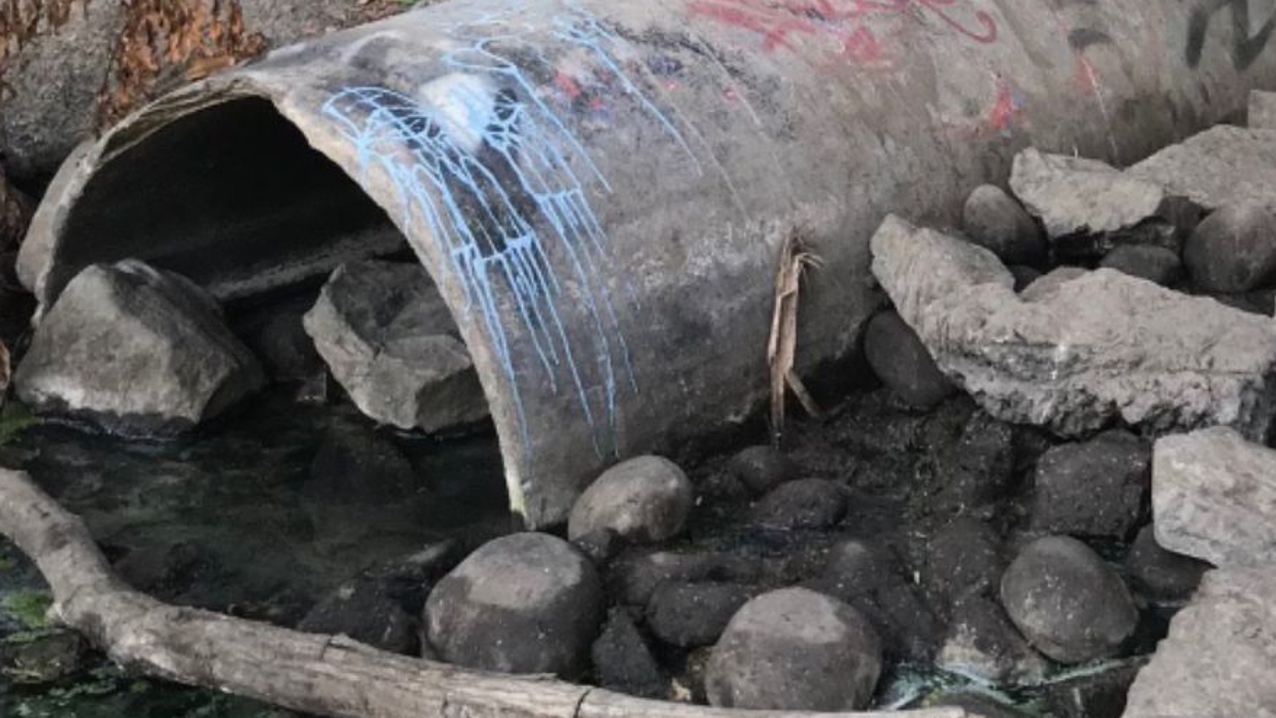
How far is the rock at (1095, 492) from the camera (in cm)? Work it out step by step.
Edge pixels: (1030, 483), (1148, 483)
Actual size ≈ 21.5 cm
Apparent size = 1148 − 1030 = 118 px
Focal length ≈ 2170 px
Depth = focal length × actual size / apparent size = 2170 × 21.5 / 118 = 395.4 cm
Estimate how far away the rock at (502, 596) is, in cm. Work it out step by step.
Edge pixels: (424, 604), (603, 604)
Actual size ≈ 28.8 cm
Apparent size = 603 − 424 = 179 px
Depth = focal length × actual size / apparent size = 2170 × 28.8 / 179 = 349.1 cm
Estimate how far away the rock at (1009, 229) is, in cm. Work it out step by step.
Edge pixels: (965, 197), (1046, 257)
Actual size ≈ 20.6 cm
Apparent size = √((1046 − 965)² + (257 − 197)²) = 101 px
Depth = focal length × actual size / apparent size = 2170 × 20.6 / 101 = 442.6 cm
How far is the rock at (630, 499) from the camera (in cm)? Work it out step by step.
Edge pixels: (572, 505), (693, 504)
Actual size ≈ 21.1 cm
Apparent size = √((693 − 572)² + (505 − 504)²) = 121 px
Depth = focal length × actual size / apparent size = 2170 × 21.1 / 121 = 378.4 cm
